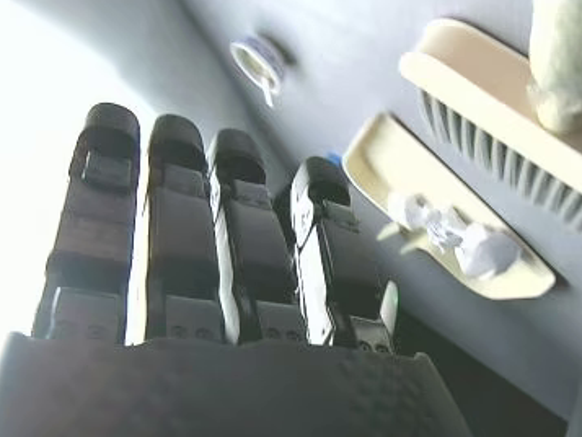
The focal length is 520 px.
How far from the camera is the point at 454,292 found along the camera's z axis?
58.2cm

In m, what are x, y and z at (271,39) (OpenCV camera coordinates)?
(-0.013, -0.130, 0.416)

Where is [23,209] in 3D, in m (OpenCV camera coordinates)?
(-0.218, -0.006, 0.454)

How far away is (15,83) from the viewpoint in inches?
16.32

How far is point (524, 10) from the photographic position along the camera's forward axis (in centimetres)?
22.7

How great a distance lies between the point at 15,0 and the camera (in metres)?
0.393

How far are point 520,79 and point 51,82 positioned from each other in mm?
344

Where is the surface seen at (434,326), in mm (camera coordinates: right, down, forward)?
(219, 163, 765)

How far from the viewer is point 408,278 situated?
66.5 centimetres

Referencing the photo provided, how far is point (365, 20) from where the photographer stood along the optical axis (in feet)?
1.026

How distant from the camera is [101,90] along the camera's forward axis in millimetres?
455

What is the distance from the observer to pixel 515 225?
0.374 metres

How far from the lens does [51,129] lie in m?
0.443
